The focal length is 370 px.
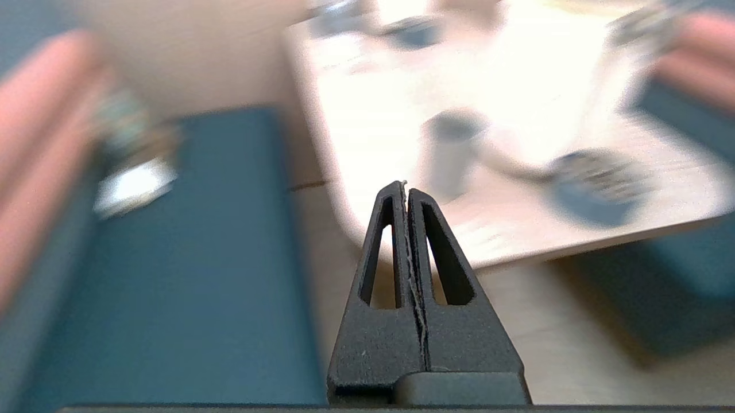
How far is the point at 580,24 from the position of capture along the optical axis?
18.30 inches

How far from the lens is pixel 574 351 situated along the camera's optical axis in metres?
1.171

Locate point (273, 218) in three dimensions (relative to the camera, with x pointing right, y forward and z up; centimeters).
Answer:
(-24.2, 95.7, -1.8)

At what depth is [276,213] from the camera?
0.972m

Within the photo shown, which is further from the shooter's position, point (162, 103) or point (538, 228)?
point (162, 103)

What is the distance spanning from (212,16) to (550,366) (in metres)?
1.573

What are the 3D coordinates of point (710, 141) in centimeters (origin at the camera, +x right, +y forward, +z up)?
(113.6, 122.3, 23.1)

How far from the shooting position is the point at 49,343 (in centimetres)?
69.7

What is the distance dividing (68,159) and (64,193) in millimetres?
80

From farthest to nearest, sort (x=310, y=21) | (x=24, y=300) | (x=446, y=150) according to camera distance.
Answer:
(x=310, y=21)
(x=24, y=300)
(x=446, y=150)

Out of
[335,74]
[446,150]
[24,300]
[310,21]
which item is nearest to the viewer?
[446,150]

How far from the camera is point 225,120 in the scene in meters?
1.354

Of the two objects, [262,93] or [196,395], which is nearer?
[196,395]

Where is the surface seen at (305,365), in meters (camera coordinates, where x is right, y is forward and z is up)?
(-0.115, 0.683, -0.283)

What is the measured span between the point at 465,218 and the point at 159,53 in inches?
49.81

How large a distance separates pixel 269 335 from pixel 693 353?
4.268 ft

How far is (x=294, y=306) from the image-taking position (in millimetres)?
770

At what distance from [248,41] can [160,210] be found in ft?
2.304

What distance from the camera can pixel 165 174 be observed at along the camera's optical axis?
1088 millimetres

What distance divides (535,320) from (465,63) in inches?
34.12

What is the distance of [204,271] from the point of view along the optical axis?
0.832m

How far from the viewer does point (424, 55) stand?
1014mm
